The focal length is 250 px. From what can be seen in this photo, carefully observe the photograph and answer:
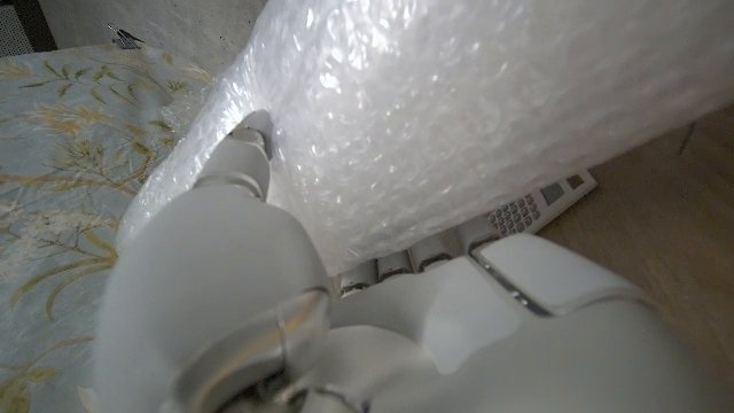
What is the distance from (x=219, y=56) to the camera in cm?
88.4

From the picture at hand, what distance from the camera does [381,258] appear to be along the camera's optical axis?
0.109 metres

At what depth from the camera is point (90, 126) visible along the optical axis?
460mm

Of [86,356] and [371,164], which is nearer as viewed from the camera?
[371,164]

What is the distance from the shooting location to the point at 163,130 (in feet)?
1.791

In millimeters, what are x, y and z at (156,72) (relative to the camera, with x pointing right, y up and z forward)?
(-547, 345, 679)

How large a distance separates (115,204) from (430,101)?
1.674ft

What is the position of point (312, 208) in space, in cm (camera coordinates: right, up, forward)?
(-2.0, 0.2, 10.4)

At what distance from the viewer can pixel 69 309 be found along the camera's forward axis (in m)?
0.295

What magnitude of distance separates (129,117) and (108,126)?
5.1cm

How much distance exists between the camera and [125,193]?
0.413 meters

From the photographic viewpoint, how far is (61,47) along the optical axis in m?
1.096

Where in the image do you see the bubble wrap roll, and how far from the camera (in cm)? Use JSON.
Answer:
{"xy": [459, 115], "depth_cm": 7.7}

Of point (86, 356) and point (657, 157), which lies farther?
point (86, 356)

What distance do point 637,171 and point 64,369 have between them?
0.514m

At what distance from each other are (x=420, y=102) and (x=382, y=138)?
15 millimetres

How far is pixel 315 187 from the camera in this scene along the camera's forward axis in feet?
0.329

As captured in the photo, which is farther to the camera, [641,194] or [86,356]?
[86,356]
